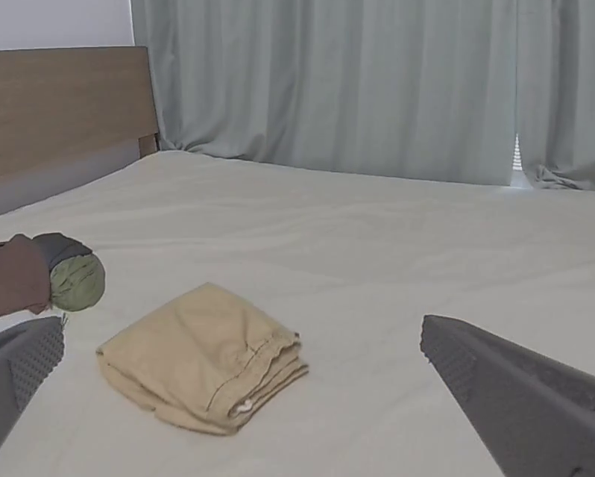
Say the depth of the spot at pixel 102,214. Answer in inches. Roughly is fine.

39 in

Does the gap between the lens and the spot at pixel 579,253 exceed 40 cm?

yes

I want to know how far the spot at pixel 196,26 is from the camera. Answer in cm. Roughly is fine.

136 cm

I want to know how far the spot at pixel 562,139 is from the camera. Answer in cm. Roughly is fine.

114 cm

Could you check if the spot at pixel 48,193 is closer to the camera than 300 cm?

yes

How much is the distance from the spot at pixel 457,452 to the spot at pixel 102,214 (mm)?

965 mm

